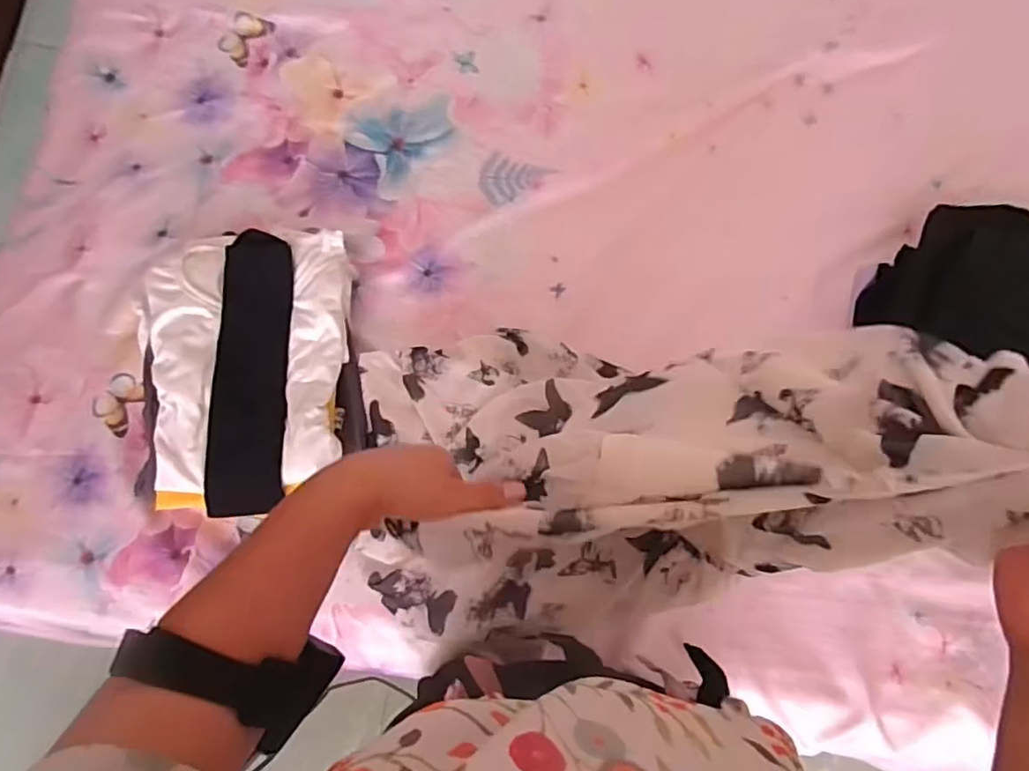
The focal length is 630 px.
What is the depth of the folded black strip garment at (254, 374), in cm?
77.3
